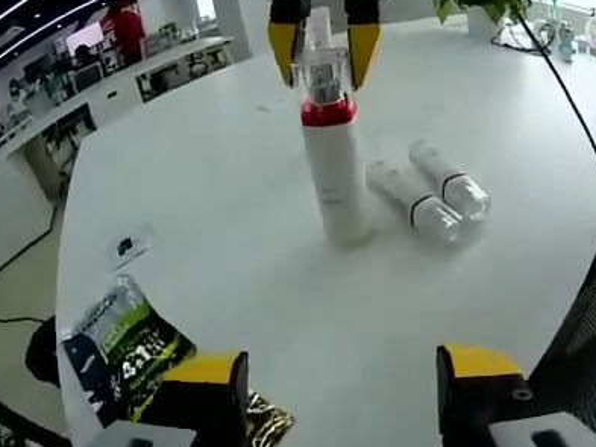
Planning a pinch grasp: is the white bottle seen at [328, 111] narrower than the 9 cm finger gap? Yes.
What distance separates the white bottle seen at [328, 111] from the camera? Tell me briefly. 21.6 cm or so.
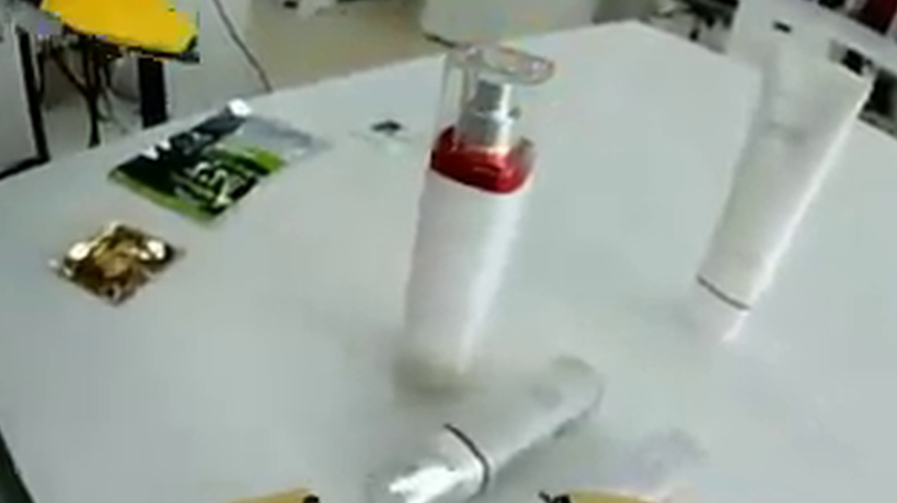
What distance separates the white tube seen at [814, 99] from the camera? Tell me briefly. 27.1 cm or so.
